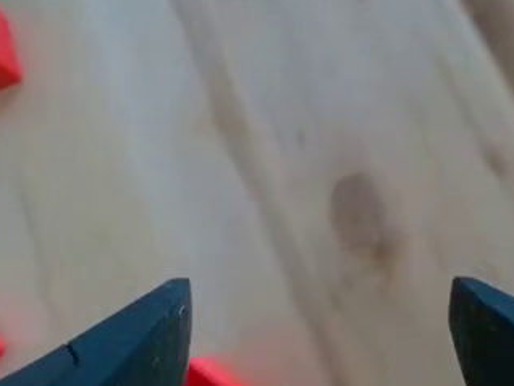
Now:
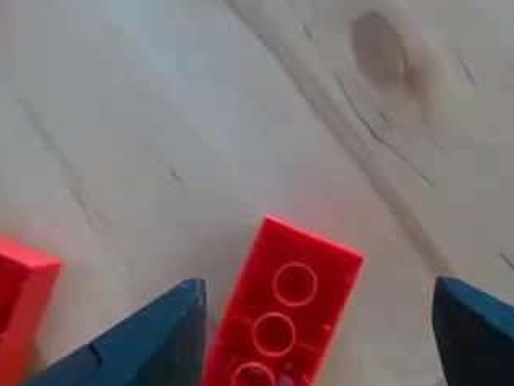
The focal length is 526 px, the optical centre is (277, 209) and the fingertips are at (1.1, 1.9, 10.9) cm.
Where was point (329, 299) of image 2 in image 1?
out of view
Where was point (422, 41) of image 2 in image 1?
[399, 216]
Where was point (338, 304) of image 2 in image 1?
out of view
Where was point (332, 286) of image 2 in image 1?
out of view
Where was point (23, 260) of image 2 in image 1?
out of view
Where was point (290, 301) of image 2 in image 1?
out of view
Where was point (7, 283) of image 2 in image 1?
out of view
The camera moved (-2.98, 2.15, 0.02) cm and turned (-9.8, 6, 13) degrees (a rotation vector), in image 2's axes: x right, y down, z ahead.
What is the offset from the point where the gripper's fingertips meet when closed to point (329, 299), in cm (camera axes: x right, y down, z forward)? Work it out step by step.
Match in image 1: out of view, so can't triangulate
Depth by eye ≈ 15.4 cm
Right of the camera = (x - centre x) × depth / focal length = (329 - 277) × 15.4 / 526 = 1.5 cm
Down from the camera = (y - centre y) × depth / focal length = (299 - 209) × 15.4 / 526 = 2.6 cm
Offset = (right, down, depth) - fingertips = (1.5, 2.6, 15.4) - (1.1, 1.9, 10.9) = (0.4, 0.7, 4.5) cm
Between the fingers? no
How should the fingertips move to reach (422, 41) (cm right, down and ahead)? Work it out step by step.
Match in image 1: (399, 216)
Lens distortion: small
Without the rotation = (399, 216) rotated by (9.8, -6, -13) degrees = (332, 105)
Parallax in x = 332 - 422 = -90 px
Pixels from centre = 332 - 277 = 55 px
Depth = (focal length × move right - pixels from centre × move ahead) / parallax = (526 × (-2.98) - 55 × 0.02) / (-90) = (-1567.48 - 1.1) / (-90) = -1568.58 / (-90) = 17.4 cm
Right of the camera = (x - centre x) × depth / focal length = (422 - 277) × 17.4 / 526 = 4.8 cm
Down from the camera = (y - centre y) × depth / focal length = (41 - 209) × 17.4 / 526 = -5.6 cm
Offset = (right, down, depth) - fingertips = (4.8, -5.6, 17.4) - (1.1, 1.9, 10.9) = (3.7, -7.5, 6.5) cm
Between the fingers? no
